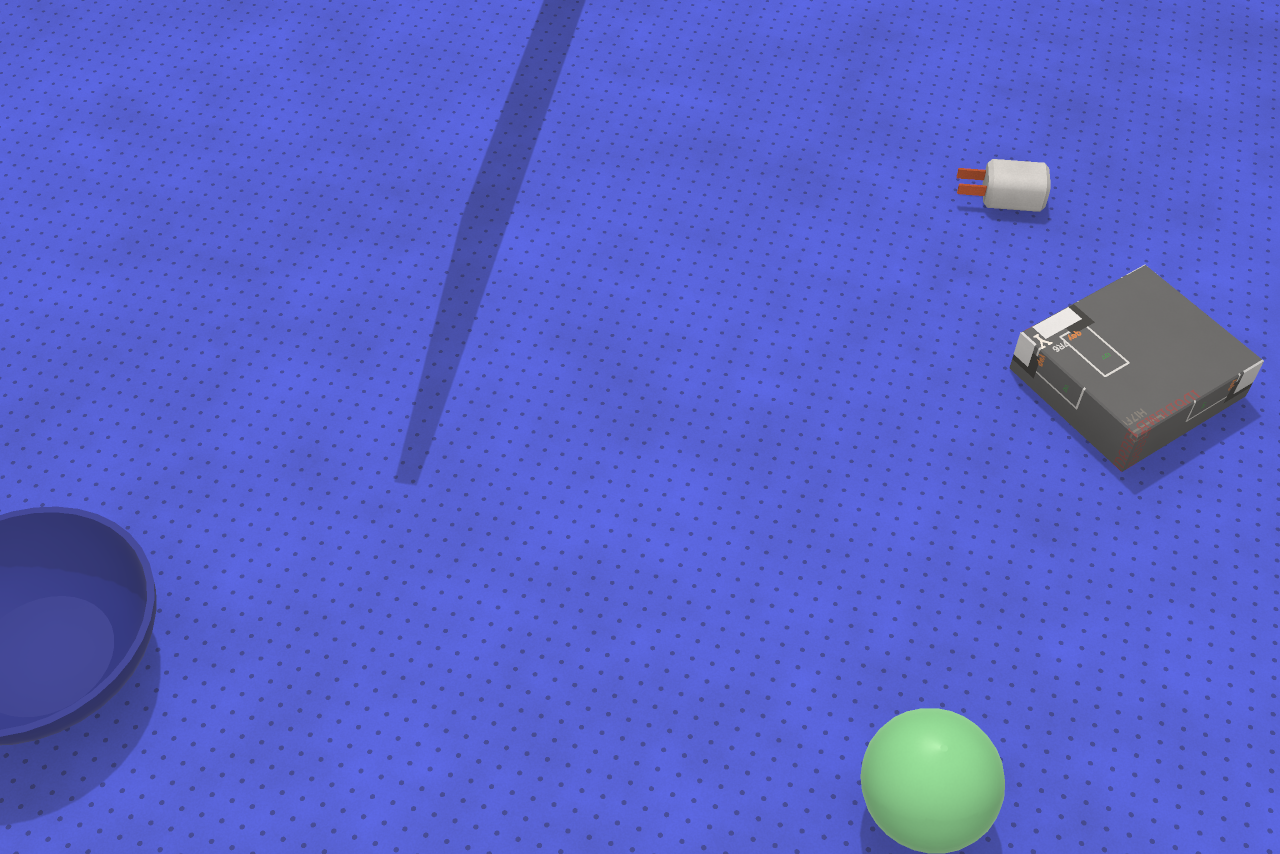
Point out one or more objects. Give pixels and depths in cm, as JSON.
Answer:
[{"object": "ball", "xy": [932, 780], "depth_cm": 51.8}, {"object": "box", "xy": [1134, 366], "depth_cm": 67.2}]

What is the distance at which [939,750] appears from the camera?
0.522 meters

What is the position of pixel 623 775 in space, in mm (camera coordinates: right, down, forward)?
(-7, 140, 574)

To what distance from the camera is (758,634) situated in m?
0.614

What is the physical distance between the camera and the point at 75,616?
0.615 meters

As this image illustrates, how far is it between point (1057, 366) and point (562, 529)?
0.803 feet

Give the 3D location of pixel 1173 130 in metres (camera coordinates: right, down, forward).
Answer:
(0.306, -0.170, 0.821)

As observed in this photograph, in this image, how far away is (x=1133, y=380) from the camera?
667 mm

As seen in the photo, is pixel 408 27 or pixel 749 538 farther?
pixel 408 27

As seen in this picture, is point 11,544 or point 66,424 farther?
point 66,424

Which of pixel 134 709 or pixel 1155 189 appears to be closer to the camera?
pixel 134 709

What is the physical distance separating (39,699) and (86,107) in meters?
0.392

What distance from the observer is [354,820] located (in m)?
0.562

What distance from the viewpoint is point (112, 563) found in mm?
616

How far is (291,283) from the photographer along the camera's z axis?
2.442 feet

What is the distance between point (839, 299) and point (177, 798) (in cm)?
39.5

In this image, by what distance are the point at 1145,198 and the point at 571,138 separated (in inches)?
12.61

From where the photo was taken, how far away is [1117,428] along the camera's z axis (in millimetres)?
656
